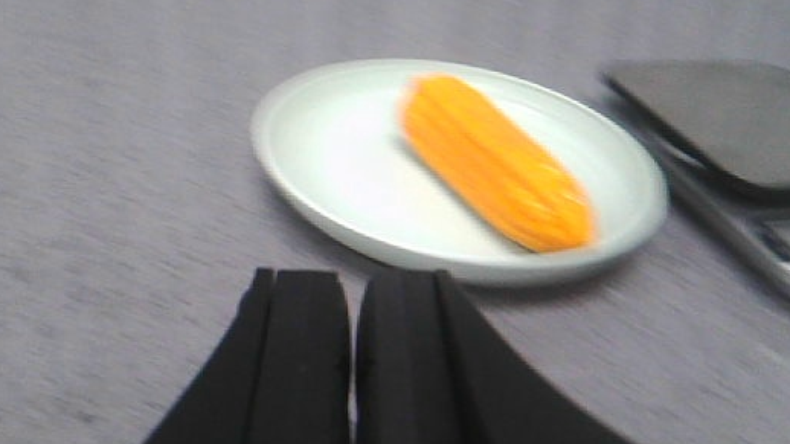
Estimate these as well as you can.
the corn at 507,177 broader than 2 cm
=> yes
